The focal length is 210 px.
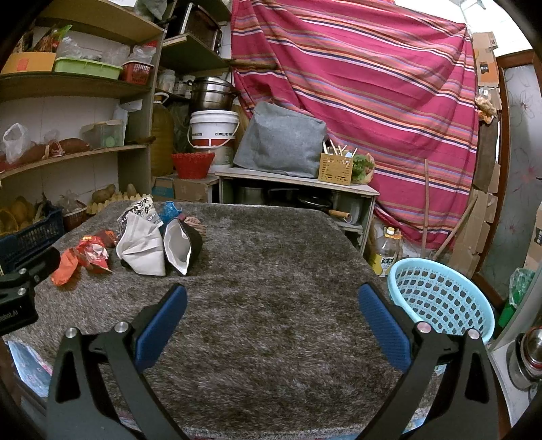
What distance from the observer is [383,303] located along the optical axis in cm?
8.3

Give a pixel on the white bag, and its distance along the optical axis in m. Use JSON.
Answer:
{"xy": [142, 244], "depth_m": 0.285}

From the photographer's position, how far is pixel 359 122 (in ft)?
3.549

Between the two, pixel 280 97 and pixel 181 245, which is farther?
pixel 280 97

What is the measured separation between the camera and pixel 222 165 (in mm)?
1152

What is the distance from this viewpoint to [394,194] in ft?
3.949

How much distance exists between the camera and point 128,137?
0.815m

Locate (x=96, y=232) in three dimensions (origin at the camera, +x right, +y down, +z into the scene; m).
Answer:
(-0.431, 0.025, 0.378)

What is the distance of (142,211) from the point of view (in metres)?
0.342

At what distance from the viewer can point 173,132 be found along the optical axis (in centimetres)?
104.8

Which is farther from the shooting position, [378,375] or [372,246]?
[372,246]

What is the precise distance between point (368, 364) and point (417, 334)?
6.05 inches

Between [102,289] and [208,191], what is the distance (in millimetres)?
683

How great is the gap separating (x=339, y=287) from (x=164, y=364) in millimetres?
255

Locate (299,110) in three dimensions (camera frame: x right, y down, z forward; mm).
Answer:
(168, -670, 1109)

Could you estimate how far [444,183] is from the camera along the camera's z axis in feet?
3.571

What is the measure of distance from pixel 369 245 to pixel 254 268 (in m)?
1.054

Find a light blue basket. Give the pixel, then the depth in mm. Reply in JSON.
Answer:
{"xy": [440, 298], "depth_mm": 333}

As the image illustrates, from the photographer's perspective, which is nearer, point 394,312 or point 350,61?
point 394,312
